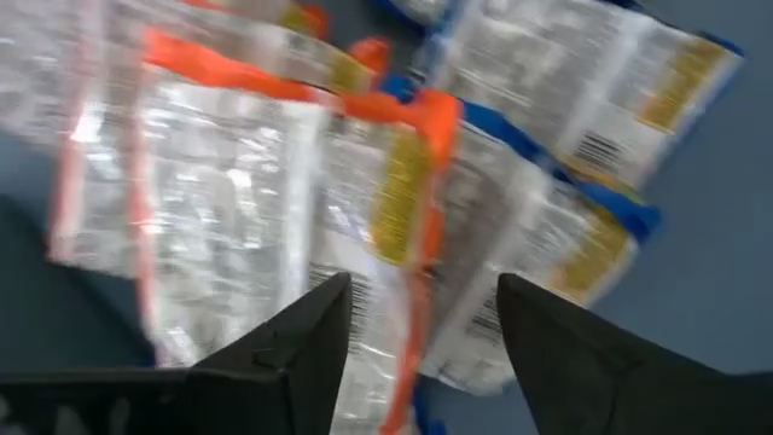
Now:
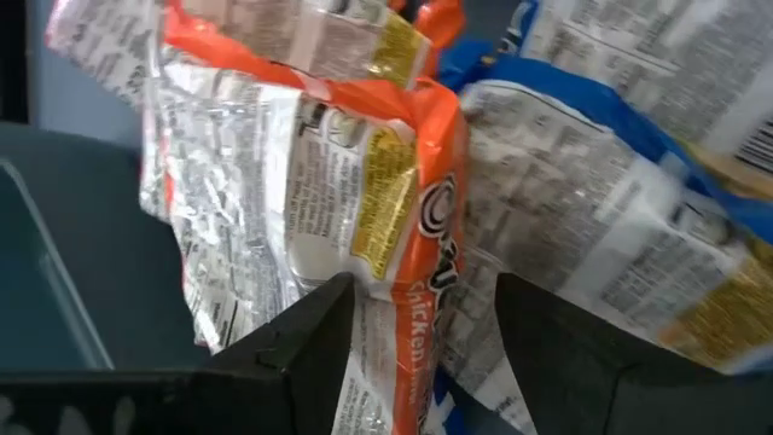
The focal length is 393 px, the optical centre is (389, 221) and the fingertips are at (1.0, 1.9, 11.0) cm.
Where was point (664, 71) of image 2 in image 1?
[524, 103]
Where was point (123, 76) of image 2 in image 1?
[25, 116]
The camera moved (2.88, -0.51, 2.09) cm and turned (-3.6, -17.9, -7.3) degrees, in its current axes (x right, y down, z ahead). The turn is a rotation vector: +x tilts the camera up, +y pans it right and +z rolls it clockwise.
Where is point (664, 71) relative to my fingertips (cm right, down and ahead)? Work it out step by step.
Match in image 1: (524, 103)
Lens distortion: too large to triangulate
Depth by eye ≈ 10.0 cm
Right of the camera = (x − centre x) × depth / focal length = (664 − 389) × 10.0 / 393 = 7.0 cm
Down from the camera = (y − centre y) × depth / focal length = (71 − 221) × 10.0 / 393 = -3.8 cm
Offset = (right, down, depth) − fingertips = (7.0, -3.8, 10.0) − (1.0, 1.9, 11.0) = (6.0, -5.7, -1.0) cm
Would the fingertips close on that exact spot? no
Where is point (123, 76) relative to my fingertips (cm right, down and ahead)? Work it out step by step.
Match in image 1: (25, 116)
Lens distortion: small
With the camera's turn undone = (25, 116) rotated by (3.6, 17.9, 7.3) degrees = (216, 81)
Shift in x = 216 − 123 = 93 px
Pixels from centre = 216 − 389 = -173 px
Depth = (focal length × move right − pixels from centre × move ahead) / shift = (393 × 2.88 − (-173) × 2.09) / 93 = (1131.84 − (-361.57)) / 93 = 1493.41 / 93 = 16.1 cm
Right of the camera ≈ -11.1 cm
Down from the camera ≈ -6.0 cm
Offset = (right, down, depth) − fingertips = (-11.1, -6.0, 16.1) − (1.0, 1.9, 11.0) = (-12.1, -7.9, 5.1) cm
Would the fingertips close on that exact spot? no
